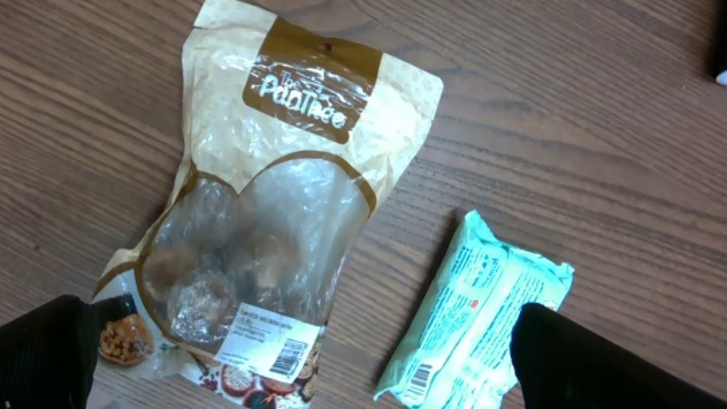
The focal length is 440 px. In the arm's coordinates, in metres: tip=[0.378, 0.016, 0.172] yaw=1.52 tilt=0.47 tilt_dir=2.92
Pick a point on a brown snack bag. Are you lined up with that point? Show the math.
Brown snack bag: pixel (272, 194)
Spot straight below the gripper: (276, 230)
Gap right in the picture ≈ -0.002 m
Gap up in the picture ≈ 0.020 m
Picture right, in the arm's axes = (cos(yaw), sin(yaw)) = (cos(1.52), sin(1.52)) = (0.051, 0.999)
Picture up, in the arm's axes = (-sin(yaw), cos(yaw)) = (-0.999, 0.051)
Move = gap right * picture right + gap up * picture up = -0.002 * (0.051, 0.999) + 0.020 * (-0.999, 0.051) = (-0.020, -0.001) m
Target = tip + move = (0.378, 0.016) + (-0.020, -0.001) = (0.358, 0.015) m
Distance to move = sqrt((-0.020)^2 + (-0.001)^2) = 0.02002 m
Lined up (within 0.02 m)? 0.02002 >= 0.02, so no
